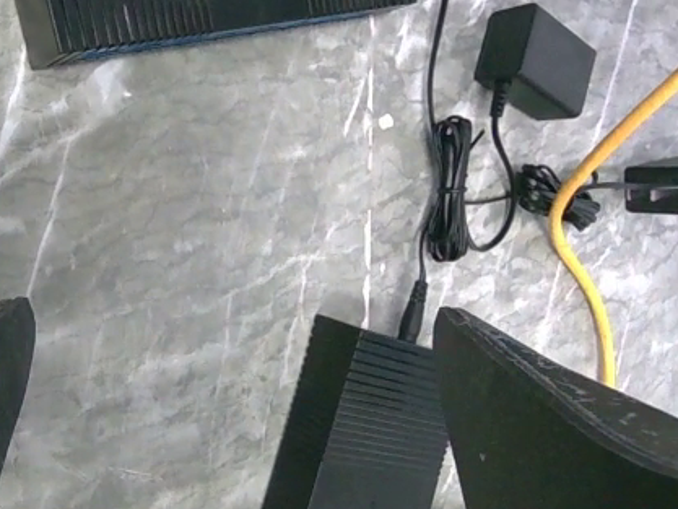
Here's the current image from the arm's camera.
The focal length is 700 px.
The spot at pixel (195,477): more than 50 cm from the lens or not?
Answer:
no
